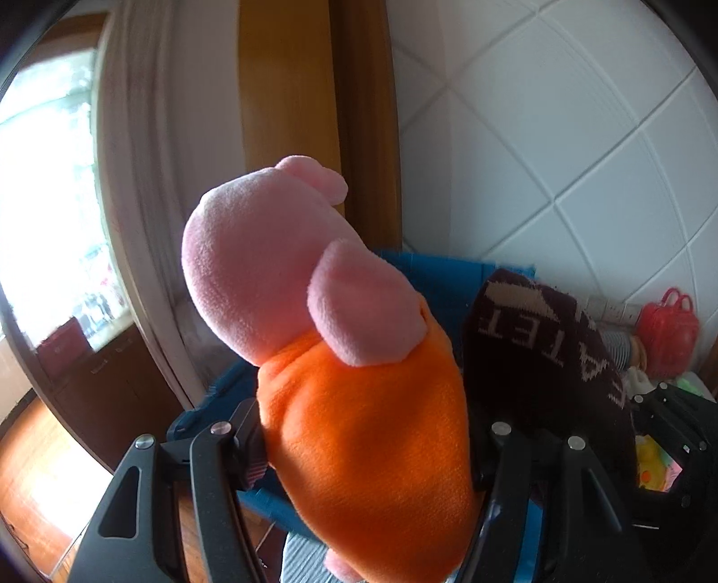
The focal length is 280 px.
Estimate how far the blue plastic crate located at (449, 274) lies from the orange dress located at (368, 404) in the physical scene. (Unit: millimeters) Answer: 572 mm
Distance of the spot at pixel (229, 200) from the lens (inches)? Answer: 3.0 in
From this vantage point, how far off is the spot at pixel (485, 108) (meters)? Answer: 0.524 m
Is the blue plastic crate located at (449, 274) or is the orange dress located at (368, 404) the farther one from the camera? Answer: The blue plastic crate
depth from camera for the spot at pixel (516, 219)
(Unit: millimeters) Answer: 642 mm
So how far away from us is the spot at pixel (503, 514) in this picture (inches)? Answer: 1.7 in
